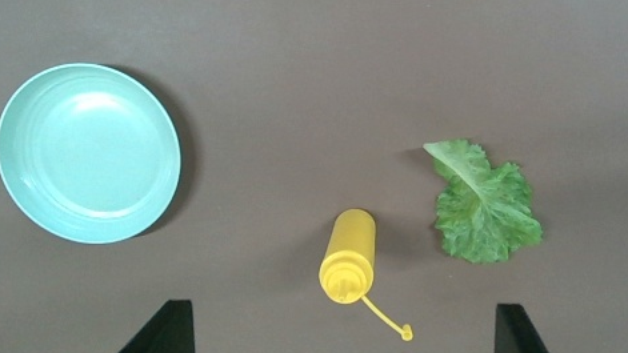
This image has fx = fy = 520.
Suppose the camera faces due south. Is the yellow squeeze bottle at (346, 273) on the west or east side of the green lettuce leaf?
=> East.
Nudging the green lettuce leaf sideways with fingers on its left side in the camera's view: toward the gripper or away from the gripper?
=> Away from the gripper.
